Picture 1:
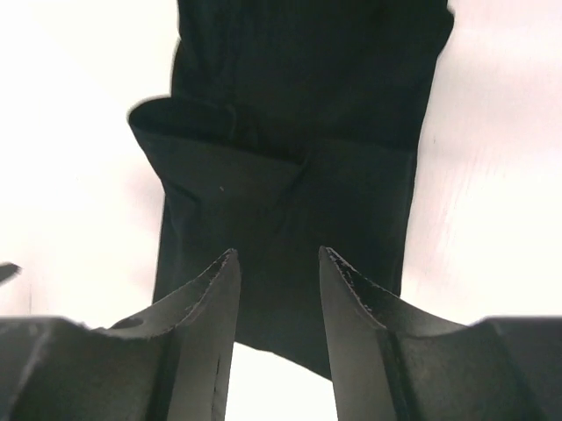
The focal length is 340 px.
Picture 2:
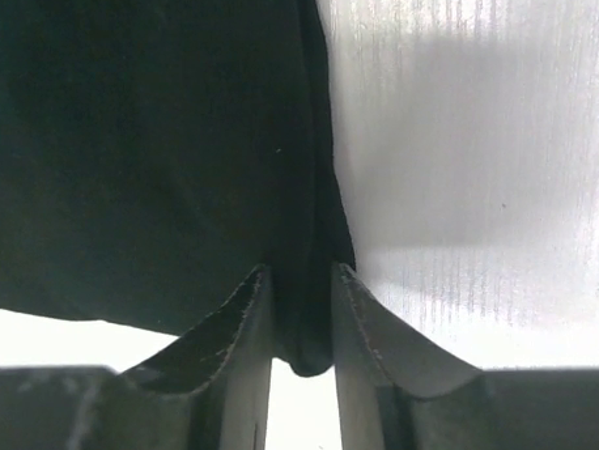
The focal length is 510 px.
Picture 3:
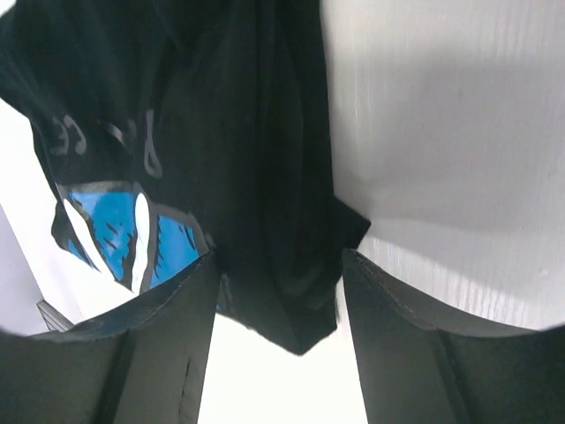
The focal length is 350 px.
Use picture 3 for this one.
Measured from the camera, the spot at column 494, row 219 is 123 millimetres away.
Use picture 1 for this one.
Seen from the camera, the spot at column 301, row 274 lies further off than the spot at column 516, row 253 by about 57 millimetres.
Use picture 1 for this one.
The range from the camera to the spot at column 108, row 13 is 381 millimetres.
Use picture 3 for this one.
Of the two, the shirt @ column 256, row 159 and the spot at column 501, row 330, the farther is the shirt @ column 256, row 159.
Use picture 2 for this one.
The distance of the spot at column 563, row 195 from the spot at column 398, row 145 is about 42 millimetres.
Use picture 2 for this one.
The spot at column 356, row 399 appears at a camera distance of 78 millimetres.
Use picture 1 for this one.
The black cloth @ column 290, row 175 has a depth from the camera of 287 millimetres.
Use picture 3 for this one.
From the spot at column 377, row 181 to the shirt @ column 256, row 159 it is 57 millimetres.
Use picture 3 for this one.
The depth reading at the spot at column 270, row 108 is 120 millimetres.
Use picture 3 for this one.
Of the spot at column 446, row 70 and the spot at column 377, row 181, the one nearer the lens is the spot at column 446, row 70.
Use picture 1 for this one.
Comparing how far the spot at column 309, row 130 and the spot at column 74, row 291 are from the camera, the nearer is the spot at column 309, row 130.
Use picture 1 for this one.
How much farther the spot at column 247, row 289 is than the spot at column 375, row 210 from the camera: 56 millimetres.
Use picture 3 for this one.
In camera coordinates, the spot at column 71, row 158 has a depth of 212 millimetres.
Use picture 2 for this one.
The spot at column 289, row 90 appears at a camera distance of 131 millimetres.
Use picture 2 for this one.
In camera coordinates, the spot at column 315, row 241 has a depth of 149 millimetres.
